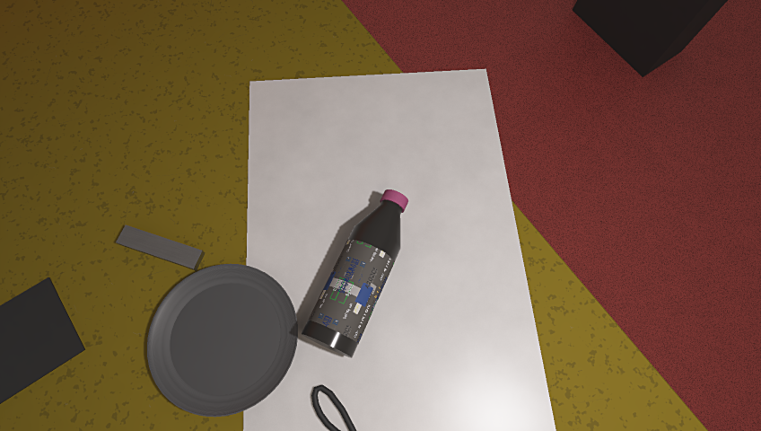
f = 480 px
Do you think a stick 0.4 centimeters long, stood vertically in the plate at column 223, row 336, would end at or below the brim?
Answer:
yes
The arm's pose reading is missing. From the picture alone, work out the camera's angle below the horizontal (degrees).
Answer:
69°
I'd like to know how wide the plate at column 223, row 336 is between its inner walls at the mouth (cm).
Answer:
15.5 centimeters
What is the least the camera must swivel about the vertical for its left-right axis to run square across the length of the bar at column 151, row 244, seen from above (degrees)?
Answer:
75°
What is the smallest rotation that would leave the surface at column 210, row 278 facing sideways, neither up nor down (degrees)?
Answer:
69°
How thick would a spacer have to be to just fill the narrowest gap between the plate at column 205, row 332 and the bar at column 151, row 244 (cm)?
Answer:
0.6 centimeters
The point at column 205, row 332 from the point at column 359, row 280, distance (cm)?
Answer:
18.0 centimeters
